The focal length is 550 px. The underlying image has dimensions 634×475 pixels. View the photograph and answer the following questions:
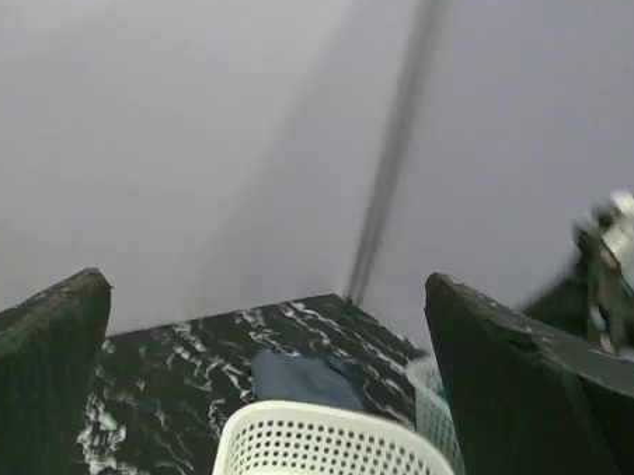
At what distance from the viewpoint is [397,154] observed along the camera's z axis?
1.091 metres

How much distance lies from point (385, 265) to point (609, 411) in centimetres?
106.6

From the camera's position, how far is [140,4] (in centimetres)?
66.1

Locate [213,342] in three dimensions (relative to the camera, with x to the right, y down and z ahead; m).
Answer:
(-0.164, 0.166, 0.863)

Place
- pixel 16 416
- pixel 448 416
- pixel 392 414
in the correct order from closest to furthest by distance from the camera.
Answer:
pixel 16 416 → pixel 448 416 → pixel 392 414

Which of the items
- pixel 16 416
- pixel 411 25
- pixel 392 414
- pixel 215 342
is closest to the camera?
pixel 16 416

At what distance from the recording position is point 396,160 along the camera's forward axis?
43.00 inches

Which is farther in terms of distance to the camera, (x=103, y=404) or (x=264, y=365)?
(x=264, y=365)

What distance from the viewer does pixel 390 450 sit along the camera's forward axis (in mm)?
624

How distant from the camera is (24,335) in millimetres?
96

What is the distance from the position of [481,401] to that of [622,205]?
494mm

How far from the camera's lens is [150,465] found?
59.9 centimetres

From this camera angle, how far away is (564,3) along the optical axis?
0.840 m

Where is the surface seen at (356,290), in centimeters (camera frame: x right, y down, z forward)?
(8.2, 11.2, 117.5)

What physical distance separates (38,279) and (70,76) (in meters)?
0.274

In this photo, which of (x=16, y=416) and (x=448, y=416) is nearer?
(x=16, y=416)

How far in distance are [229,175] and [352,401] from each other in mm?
386

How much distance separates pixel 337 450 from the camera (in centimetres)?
62.9

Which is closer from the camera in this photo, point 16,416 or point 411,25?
point 16,416

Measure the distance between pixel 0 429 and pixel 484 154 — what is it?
95.5 centimetres

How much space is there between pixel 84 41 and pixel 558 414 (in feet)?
2.258

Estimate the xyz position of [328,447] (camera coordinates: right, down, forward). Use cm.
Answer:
(1.2, 23.7, 62.8)

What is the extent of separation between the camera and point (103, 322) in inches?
5.60
